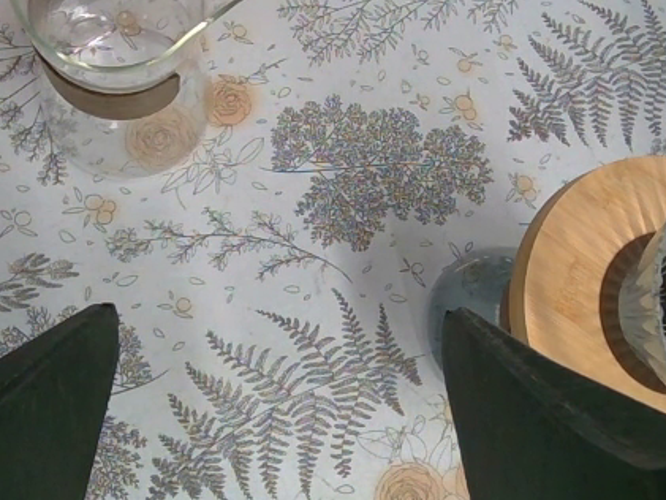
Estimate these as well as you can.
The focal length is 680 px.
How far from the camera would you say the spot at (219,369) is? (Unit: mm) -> 355 millimetres
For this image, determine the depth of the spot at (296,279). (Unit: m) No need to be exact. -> 0.37 metres
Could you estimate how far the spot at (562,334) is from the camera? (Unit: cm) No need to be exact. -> 25 centimetres
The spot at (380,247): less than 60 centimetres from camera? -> yes
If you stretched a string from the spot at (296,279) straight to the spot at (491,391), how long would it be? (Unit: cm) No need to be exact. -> 26 centimetres
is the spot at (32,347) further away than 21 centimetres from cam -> no
